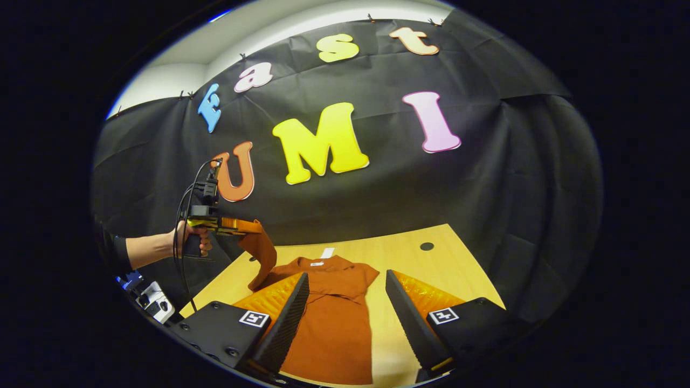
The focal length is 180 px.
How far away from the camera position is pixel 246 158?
733 millimetres

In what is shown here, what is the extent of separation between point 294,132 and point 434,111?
0.61m

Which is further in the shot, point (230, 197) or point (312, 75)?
point (230, 197)

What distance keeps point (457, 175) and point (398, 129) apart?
1.125 feet

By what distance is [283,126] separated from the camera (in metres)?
0.67

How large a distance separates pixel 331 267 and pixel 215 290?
1.917 feet

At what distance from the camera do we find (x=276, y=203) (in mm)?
778

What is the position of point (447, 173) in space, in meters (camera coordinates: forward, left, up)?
(0.631, -0.426, 0.119)

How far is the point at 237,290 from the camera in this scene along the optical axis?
0.52m

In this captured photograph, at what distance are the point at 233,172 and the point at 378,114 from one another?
29.84 inches

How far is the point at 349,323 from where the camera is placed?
349 millimetres

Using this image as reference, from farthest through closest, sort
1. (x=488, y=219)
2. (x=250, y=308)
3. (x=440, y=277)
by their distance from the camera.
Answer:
1. (x=488, y=219)
2. (x=440, y=277)
3. (x=250, y=308)

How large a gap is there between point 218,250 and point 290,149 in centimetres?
83.6

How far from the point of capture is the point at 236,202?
79.4 cm

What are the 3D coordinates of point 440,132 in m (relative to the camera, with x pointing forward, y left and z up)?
(0.579, -0.386, 0.301)

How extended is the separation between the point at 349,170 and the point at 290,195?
0.967 feet

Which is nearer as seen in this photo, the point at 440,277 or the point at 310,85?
the point at 440,277

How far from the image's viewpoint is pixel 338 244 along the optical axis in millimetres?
804

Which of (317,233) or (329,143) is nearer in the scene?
(329,143)

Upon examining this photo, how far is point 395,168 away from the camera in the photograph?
64.7 cm

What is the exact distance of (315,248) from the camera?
0.81m

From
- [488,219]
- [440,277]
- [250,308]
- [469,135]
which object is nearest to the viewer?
[250,308]

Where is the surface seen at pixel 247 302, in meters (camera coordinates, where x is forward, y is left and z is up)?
(0.082, 0.066, -0.080)
